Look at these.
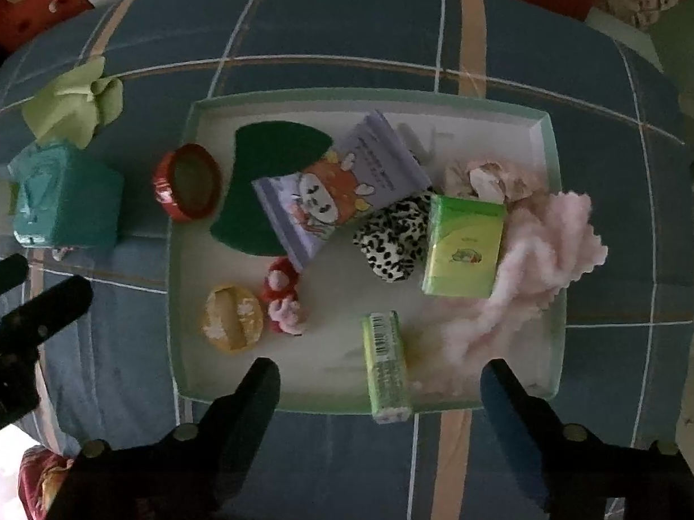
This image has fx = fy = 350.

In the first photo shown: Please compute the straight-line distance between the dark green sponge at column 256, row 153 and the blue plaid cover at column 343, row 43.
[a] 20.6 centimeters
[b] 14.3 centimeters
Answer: [b]
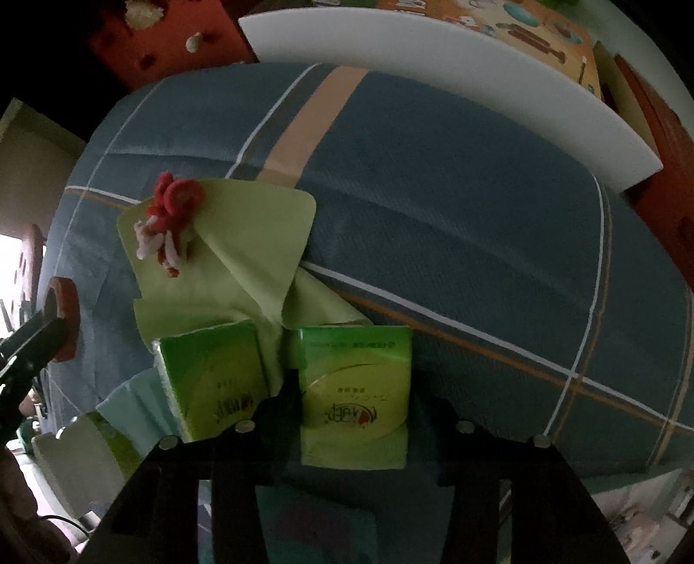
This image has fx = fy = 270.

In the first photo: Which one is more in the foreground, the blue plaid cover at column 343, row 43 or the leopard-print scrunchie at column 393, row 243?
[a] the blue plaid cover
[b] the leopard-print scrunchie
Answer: [b]
